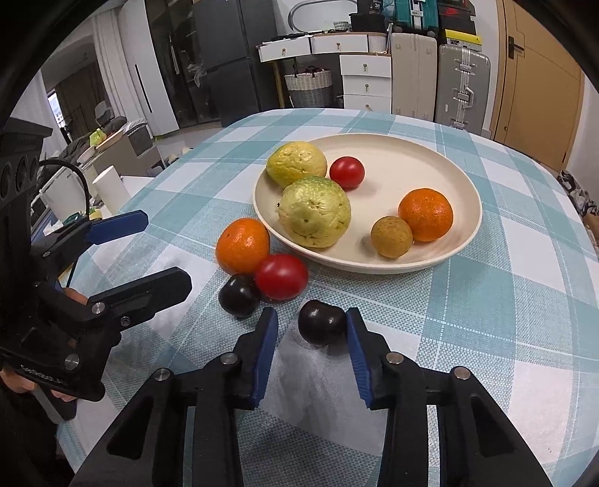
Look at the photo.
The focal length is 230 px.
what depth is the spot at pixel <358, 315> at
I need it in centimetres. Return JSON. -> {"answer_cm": 11.3}
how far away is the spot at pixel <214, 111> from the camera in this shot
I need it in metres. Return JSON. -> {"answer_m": 2.087}
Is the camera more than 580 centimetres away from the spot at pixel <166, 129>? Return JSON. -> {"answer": false}
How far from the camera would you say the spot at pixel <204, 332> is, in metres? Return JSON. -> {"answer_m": 0.150}
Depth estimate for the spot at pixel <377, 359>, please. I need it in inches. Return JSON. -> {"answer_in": 3.1}
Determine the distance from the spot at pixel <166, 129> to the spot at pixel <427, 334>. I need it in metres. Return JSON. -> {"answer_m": 3.768}
